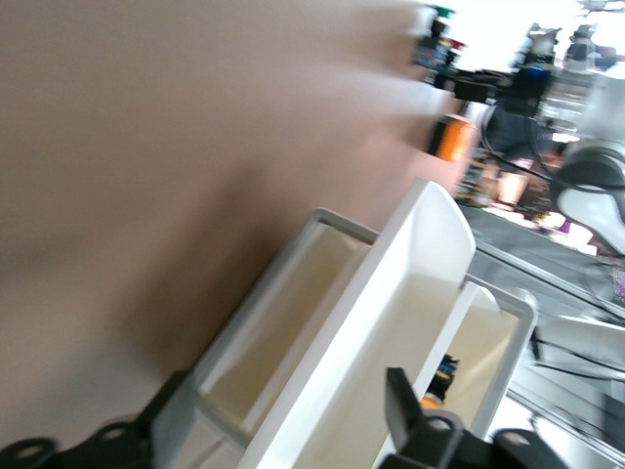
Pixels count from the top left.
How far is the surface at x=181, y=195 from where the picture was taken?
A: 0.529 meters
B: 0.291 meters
B

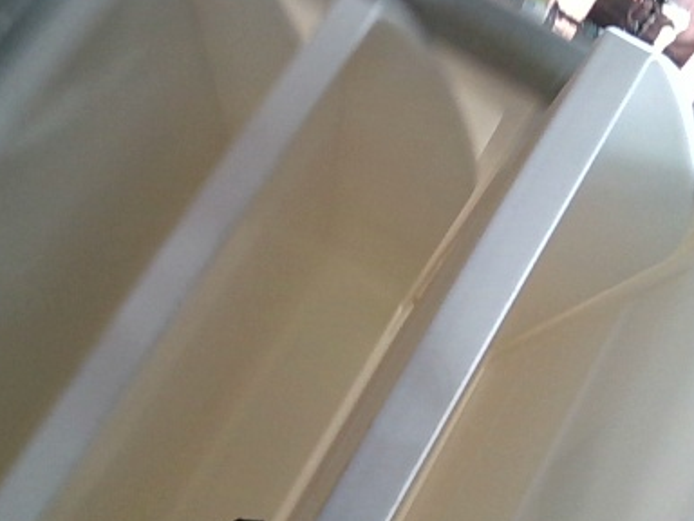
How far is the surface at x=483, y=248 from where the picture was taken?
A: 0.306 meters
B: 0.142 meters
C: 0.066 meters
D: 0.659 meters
B

